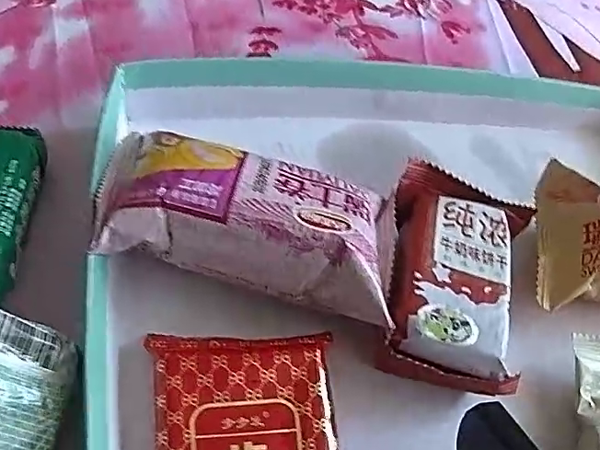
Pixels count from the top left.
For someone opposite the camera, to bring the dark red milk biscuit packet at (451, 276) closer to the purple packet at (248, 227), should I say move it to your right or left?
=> right
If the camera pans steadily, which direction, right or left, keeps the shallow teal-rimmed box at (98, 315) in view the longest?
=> left
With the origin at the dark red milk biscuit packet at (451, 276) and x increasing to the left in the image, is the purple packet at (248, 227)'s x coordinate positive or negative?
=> positive
